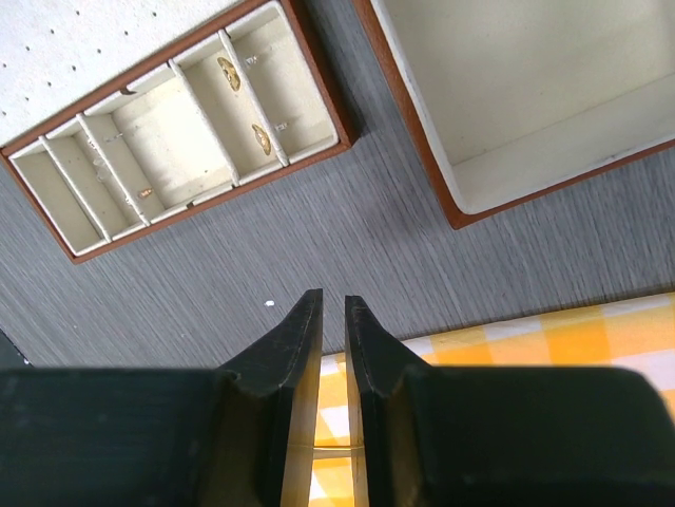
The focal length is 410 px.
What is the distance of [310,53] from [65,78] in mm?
104

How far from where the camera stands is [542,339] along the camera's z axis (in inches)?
7.77

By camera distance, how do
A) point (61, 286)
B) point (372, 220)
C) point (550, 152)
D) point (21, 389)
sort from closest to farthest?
point (21, 389)
point (550, 152)
point (372, 220)
point (61, 286)

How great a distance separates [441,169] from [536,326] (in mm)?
118

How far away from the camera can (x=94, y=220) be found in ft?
0.644

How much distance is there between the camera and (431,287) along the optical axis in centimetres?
20.3

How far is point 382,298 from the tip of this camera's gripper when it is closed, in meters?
0.066

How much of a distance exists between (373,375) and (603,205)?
0.490ft

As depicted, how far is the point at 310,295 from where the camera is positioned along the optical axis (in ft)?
0.465

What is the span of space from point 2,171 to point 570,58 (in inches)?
10.91

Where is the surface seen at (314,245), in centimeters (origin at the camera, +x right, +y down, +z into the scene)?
(-1.2, -0.4, 20.5)

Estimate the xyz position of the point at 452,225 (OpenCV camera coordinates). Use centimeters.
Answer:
(3.5, -0.9, 12.8)

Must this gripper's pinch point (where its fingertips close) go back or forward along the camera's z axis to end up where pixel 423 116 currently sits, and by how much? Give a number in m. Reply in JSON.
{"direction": "back", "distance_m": 0.037}

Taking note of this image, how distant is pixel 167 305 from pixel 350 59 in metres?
0.167

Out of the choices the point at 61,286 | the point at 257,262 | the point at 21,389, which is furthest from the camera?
the point at 61,286

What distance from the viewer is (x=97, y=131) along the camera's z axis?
17.9 centimetres

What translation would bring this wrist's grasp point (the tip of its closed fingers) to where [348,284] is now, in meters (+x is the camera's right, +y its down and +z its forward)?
(0.008, -0.002, 0.062)

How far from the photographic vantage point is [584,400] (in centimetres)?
3.3

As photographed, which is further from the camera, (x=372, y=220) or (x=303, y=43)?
(x=372, y=220)

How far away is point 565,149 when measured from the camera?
4.93 inches

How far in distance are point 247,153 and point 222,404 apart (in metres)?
0.156

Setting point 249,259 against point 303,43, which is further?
point 249,259

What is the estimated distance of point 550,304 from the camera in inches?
7.69

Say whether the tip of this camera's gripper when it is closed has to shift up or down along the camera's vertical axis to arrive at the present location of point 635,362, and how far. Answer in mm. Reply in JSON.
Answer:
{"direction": "down", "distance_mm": 34}

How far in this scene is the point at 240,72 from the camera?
15.5 centimetres

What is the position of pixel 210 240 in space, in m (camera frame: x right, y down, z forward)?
(-0.067, -0.007, 0.215)
